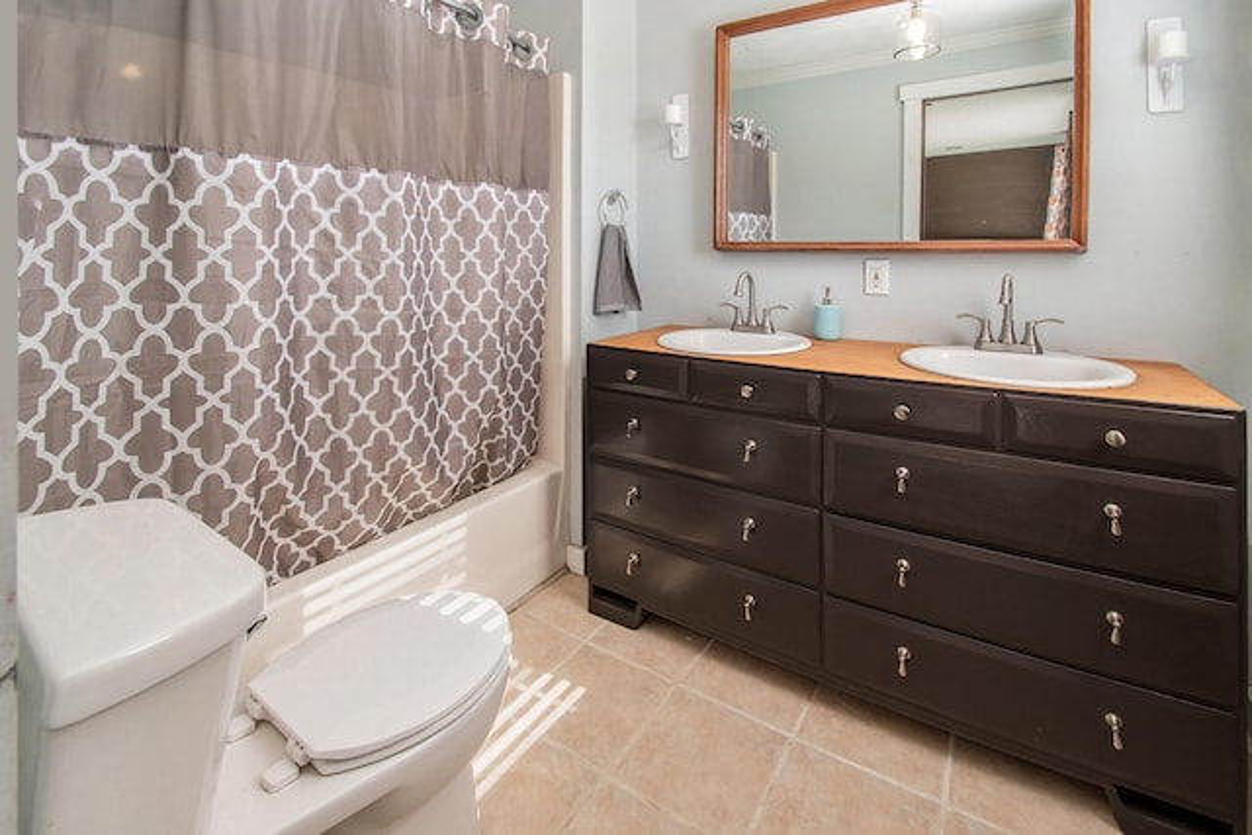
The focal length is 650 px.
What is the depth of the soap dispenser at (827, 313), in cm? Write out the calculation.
Edge pixels: (828, 286), (828, 341)
Actual size ≈ 17.3 cm
Apparent size = 341 - 286 = 55 px
Distance = focal length · actual size / apparent size = 650 · 17.3 / 55 = 204.5 cm
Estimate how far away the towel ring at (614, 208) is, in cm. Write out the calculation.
Edge pixels: (614, 189), (614, 225)
Actual size ≈ 13.2 cm
Apparent size = 225 - 189 = 36 px
Distance = focal length · actual size / apparent size = 650 · 13.2 / 36 = 238.3 cm
